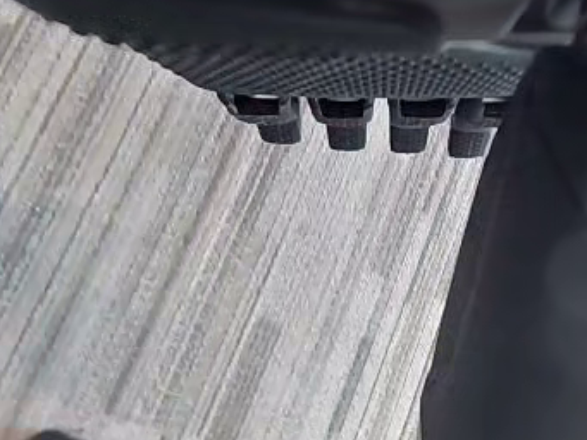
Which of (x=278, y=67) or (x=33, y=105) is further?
(x=33, y=105)

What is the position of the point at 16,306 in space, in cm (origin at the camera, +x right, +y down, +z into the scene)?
(-27.2, 8.9, 58.0)

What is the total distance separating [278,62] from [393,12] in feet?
0.062

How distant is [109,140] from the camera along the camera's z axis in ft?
1.977

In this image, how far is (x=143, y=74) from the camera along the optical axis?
0.613m

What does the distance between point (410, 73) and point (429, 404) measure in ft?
0.152

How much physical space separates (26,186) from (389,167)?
1.321 ft

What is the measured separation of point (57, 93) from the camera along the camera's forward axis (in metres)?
0.594

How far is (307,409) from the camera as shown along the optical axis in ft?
2.106

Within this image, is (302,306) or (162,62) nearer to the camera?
(162,62)

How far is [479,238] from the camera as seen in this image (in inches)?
2.41

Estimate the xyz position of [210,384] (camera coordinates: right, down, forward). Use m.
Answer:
(-0.093, 0.190, 0.618)

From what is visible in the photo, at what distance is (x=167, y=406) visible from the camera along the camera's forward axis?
0.607 m

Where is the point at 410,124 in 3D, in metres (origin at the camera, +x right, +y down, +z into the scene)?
(0.025, -0.021, 0.109)

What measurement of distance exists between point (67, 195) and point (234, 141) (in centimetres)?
18.0

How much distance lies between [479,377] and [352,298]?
0.609 metres

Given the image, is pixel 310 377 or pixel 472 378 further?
pixel 310 377

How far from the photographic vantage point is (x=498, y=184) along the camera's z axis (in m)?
0.058

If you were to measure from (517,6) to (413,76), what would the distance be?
20mm

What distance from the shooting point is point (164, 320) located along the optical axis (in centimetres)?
61.0

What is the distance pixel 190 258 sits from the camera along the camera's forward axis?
61.7 centimetres
